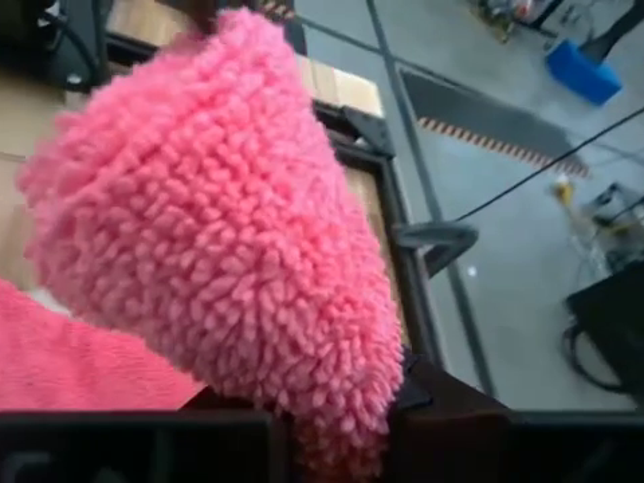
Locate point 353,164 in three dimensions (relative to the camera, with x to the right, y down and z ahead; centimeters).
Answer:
(3.4, -8.7, 49.9)

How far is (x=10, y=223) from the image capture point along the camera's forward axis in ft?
0.925

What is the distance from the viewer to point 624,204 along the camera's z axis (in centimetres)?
264.3

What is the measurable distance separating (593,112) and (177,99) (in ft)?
14.167

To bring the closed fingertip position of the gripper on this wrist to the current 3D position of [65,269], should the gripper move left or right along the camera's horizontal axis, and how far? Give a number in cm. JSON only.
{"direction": "left", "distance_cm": 3.7}

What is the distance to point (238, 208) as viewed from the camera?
60mm

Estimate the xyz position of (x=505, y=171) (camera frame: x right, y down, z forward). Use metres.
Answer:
(0.972, -0.377, 2.439)

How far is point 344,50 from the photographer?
2418mm

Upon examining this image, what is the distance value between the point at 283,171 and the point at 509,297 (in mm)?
1917

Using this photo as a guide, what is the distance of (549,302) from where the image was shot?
1921 millimetres

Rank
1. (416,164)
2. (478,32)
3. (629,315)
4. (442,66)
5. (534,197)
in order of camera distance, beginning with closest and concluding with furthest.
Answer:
(629,315) < (416,164) < (534,197) < (442,66) < (478,32)

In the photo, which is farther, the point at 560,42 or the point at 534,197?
the point at 560,42

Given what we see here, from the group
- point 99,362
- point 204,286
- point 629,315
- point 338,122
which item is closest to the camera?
point 204,286

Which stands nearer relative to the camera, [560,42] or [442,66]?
[442,66]

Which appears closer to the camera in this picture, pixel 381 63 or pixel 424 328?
pixel 424 328

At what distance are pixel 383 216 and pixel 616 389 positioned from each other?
1.760 meters

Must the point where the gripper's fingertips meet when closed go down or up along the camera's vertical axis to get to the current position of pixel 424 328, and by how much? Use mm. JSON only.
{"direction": "down", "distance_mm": 57}

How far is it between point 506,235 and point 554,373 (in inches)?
25.17

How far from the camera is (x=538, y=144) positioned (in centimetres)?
283.7

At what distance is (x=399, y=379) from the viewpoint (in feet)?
0.226

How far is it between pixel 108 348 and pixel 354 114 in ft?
1.295

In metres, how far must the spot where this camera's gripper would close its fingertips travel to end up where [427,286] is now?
0.330

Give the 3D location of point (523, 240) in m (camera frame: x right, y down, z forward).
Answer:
(0.923, -0.003, 2.104)

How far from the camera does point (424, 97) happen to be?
253.2 cm

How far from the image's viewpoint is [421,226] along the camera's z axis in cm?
43.9

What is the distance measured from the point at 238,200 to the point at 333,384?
0.029m

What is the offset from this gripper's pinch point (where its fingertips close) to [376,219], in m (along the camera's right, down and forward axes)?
(0.056, -0.042, 0.358)
